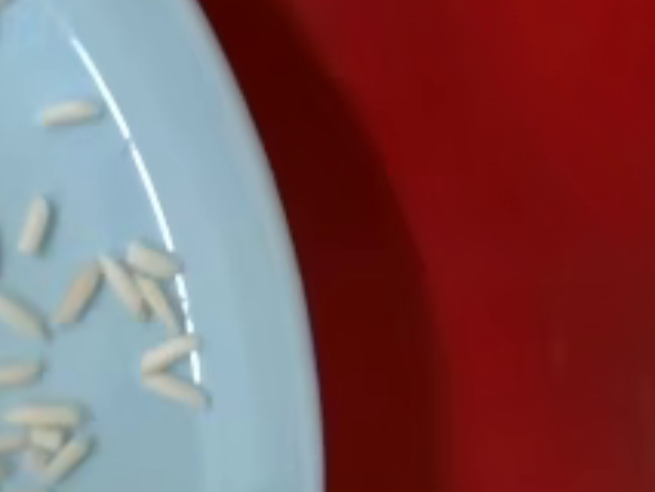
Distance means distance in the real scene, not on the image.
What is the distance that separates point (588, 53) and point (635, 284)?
0.078ft

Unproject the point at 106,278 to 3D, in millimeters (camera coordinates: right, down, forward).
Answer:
(-22, 3, 96)

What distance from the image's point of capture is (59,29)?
0.094 meters

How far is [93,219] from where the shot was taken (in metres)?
0.096

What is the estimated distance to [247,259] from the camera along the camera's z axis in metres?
0.097

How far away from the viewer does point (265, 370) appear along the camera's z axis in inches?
3.85

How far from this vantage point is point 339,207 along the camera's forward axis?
10.0 centimetres

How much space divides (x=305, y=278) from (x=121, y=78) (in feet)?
0.088

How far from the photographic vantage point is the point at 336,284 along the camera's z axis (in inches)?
3.99

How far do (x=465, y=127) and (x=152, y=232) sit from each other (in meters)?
0.032

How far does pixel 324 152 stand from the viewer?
0.325 ft

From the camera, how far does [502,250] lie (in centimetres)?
10.2

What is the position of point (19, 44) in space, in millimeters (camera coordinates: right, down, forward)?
(-29, -19, 94)

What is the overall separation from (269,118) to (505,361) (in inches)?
1.37

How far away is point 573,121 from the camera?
0.327ft

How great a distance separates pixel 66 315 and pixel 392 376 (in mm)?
33

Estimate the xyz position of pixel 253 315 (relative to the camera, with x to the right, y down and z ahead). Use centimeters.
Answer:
(-0.7, 0.7, 9.7)

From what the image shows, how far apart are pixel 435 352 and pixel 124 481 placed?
3.4 cm
